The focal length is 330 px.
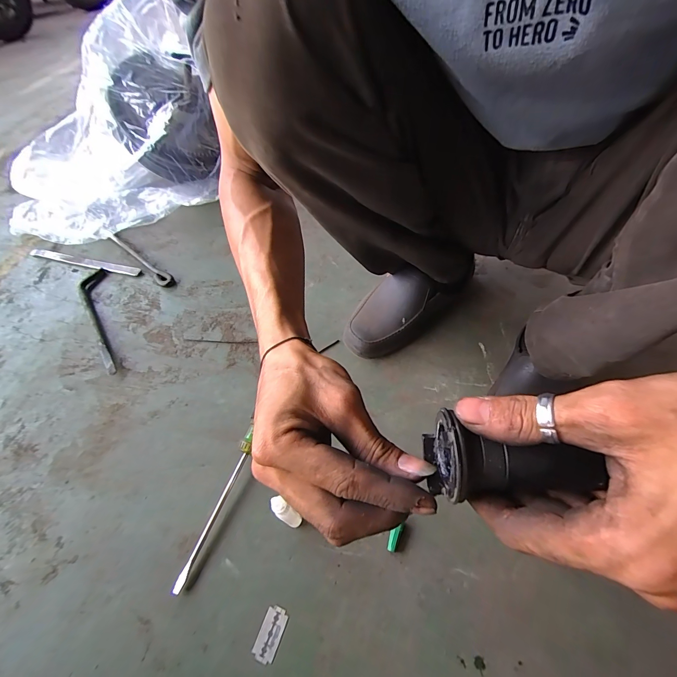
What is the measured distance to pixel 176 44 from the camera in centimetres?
78.7

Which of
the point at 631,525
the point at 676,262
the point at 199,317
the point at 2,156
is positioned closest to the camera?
the point at 631,525

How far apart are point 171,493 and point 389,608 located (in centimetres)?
28.1

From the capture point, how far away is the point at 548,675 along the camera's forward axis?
0.958 feet

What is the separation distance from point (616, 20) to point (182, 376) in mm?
551

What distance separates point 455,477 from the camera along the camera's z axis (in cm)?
14.9

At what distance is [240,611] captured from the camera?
334 mm

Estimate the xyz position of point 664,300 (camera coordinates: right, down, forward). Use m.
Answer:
(0.196, -0.023, 0.195)

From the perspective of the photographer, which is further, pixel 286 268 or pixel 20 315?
pixel 20 315

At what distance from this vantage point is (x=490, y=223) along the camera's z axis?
1.248 feet

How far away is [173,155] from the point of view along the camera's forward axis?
68.1cm

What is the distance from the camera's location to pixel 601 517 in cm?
11.6

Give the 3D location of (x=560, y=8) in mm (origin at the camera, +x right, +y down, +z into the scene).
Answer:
(104, -155, 153)

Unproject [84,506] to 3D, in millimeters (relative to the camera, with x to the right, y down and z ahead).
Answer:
(-314, 207, 402)

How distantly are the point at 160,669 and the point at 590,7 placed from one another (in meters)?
0.57

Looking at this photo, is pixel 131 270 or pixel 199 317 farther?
pixel 131 270

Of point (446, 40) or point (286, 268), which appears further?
point (286, 268)

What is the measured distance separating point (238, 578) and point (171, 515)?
11.3 centimetres

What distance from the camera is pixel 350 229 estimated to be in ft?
0.99

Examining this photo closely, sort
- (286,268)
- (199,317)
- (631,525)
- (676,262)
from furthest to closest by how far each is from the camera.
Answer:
(199,317) → (286,268) → (676,262) → (631,525)

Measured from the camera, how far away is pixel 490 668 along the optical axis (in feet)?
0.98

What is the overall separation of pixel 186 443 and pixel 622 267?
502mm

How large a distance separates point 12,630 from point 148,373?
30.5cm
